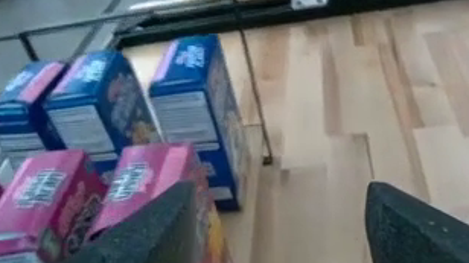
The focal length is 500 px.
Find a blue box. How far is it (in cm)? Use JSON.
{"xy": [191, 90], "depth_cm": 32.7}
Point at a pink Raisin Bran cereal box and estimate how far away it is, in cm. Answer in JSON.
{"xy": [160, 164], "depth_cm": 26.2}
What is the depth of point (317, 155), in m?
0.496
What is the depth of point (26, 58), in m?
3.102
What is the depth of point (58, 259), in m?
0.253
